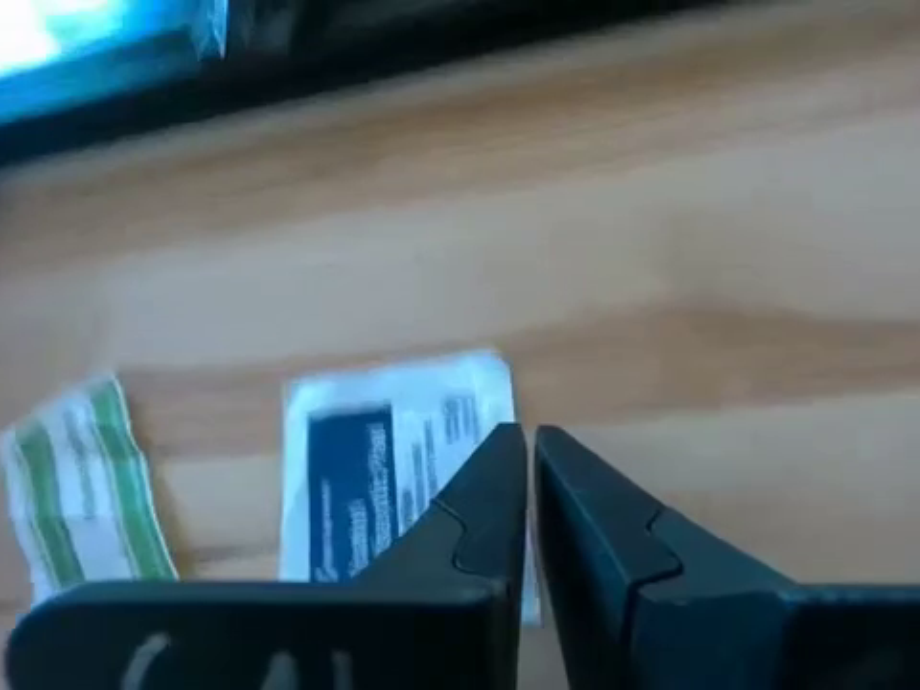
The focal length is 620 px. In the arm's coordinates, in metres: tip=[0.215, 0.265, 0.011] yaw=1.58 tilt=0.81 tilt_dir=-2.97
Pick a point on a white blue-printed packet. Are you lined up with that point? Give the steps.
White blue-printed packet: at (388, 424)
Going straight down, the gripper lands at: (538, 463)
Offset right in the image ≈ -0.029 m
Offset up in the image ≈ 0.009 m
Image right, in the arm's axes = (cos(yaw), sin(yaw)) = (cos(1.58), sin(1.58)) = (-0.009, 1.000)
Image up, in the arm's axes = (-sin(yaw), cos(yaw)) = (-1.000, -0.009)
Move = offset right · image right + offset up · image up = -0.029 · (-0.009, 1.000) + 0.009 · (-1.000, -0.009) = (-0.009, -0.029) m
Target = tip + move = (0.215, 0.265) + (-0.009, -0.029) = (0.206, 0.236) m
Length of the move = √((-0.009)² + (-0.029)²) = 0.030 m
Lined up (within 0.02 m)? 0.030 ≥ 0.02, so no
